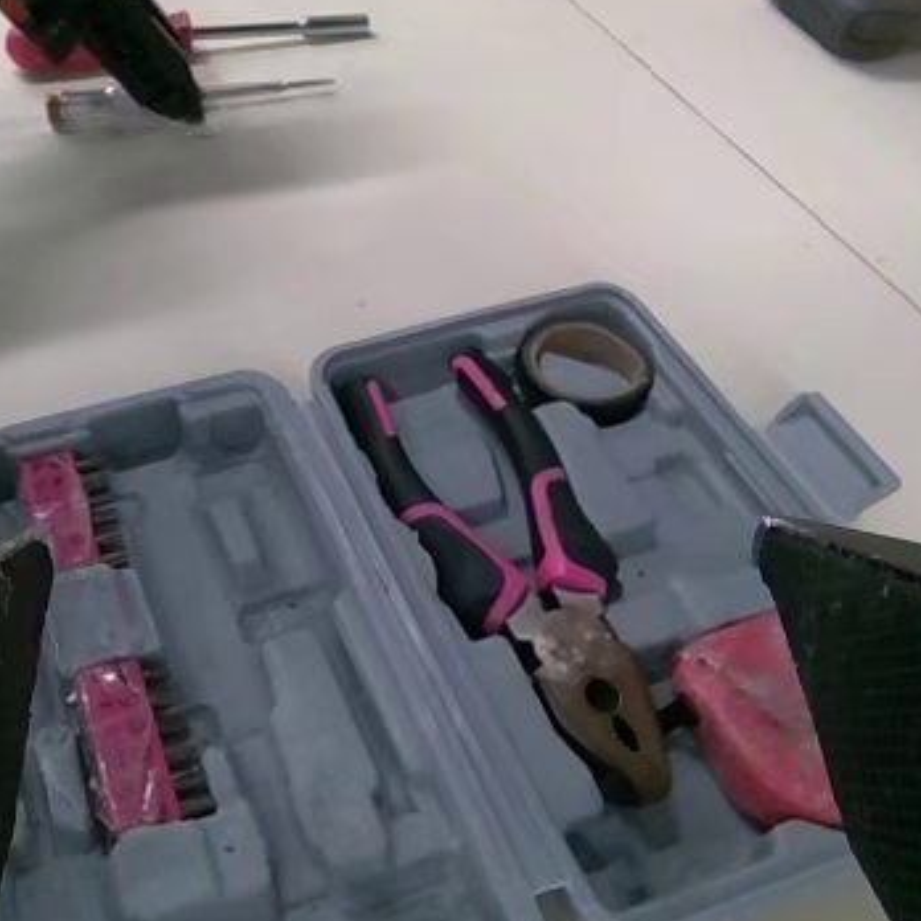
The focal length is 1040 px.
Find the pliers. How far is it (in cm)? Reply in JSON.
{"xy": [591, 678], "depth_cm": 26.6}
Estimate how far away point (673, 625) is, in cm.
28.2
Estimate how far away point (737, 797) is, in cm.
25.2
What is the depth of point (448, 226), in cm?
41.3
